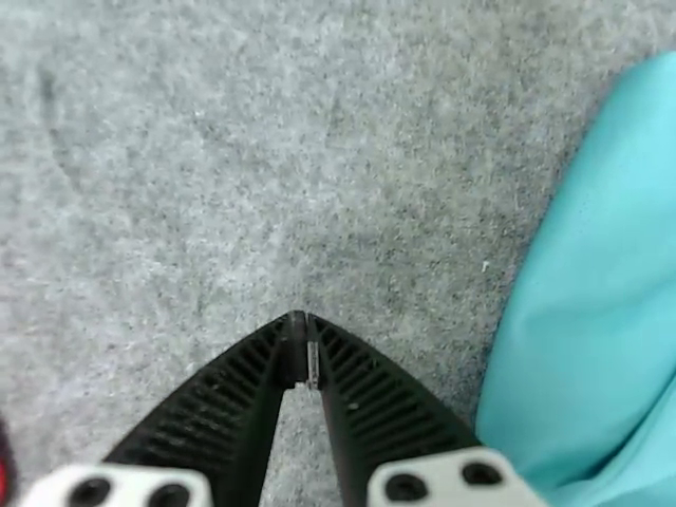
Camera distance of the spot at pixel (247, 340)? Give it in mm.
115 millimeters

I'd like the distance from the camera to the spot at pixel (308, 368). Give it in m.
0.119 meters

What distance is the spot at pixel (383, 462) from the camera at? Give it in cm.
8.1 centimeters

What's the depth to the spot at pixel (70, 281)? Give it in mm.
135 millimeters

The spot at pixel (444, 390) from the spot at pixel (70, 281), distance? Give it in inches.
4.6 inches

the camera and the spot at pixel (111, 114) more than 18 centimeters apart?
Nope

